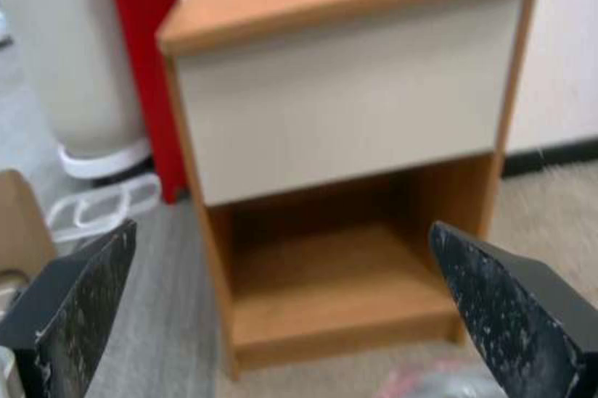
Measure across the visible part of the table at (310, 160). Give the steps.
Actual size ≈ 38.3 cm
Edge pixels: (189, 181), (508, 127)
Apparent size = √((508 - 189)² + (181 - 127)²) = 324 px
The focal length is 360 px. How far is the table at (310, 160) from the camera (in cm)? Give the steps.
Distance = focal length · actual size / apparent size = 360 · 38.3 / 324 = 42.6 cm
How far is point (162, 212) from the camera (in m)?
1.000
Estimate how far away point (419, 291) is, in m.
0.586
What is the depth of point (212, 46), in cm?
36.3
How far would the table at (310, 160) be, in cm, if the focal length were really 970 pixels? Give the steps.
Distance = focal length · actual size / apparent size = 970 · 38.3 / 324 = 114.7 cm
